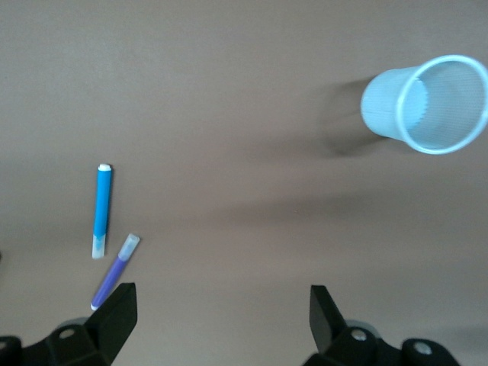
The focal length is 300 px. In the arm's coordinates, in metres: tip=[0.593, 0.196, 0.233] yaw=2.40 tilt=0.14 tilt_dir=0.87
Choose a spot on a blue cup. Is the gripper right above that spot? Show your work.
Blue cup: at (429, 106)
Where the gripper would land: (234, 185)
Offset right in the picture ~ 0.242 m
Offset up in the picture ~ 0.098 m
Picture right, in the arm's axes = (cos(yaw), sin(yaw)) = (cos(2.40), sin(2.40)) = (-0.737, 0.675)
Picture up, in the arm's axes = (-sin(yaw), cos(yaw)) = (-0.675, -0.737)
Move = offset right * picture right + offset up * picture up = 0.242 * (-0.737, 0.675) + 0.098 * (-0.675, -0.737) = (-0.245, 0.091) m
Target = tip + move = (0.593, 0.196) + (-0.245, 0.091) = (0.348, 0.287) m
Length of the move = sqrt((-0.245)**2 + 0.091**2) = 0.261 m
Lined up (within 0.02 m)? 0.261 >= 0.02, so no
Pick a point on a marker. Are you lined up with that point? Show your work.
Marker: at (117, 267)
Where the gripper would land: (234, 185)
Offset right in the picture ~ -0.167 m
Offset up in the picture ~ -0.114 m
Picture right, in the arm's axes = (cos(yaw), sin(yaw)) = (cos(2.40), sin(2.40)) = (-0.737, 0.675)
Picture up, in the arm's axes = (-sin(yaw), cos(yaw)) = (-0.675, -0.737)
Move = offset right * picture right + offset up * picture up = -0.167 * (-0.737, 0.675) + (-0.114) * (-0.675, -0.737) = (0.200, -0.029) m
Target = tip + move = (0.593, 0.196) + (0.200, -0.029) = (0.793, 0.167) m
Length of the move = sqrt(0.200**2 + (-0.029)**2) = 0.202 m
Lined up (within 0.02 m)? 0.202 >= 0.02, so no
